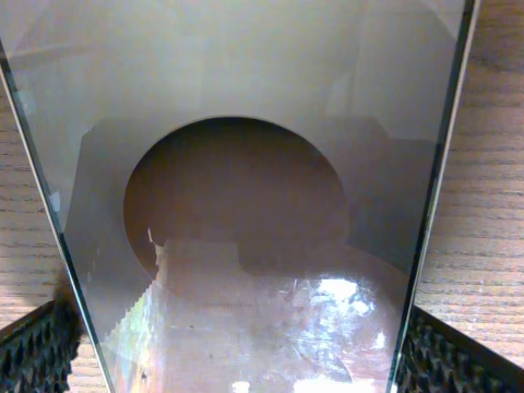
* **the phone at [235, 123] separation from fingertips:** 2.2 inches
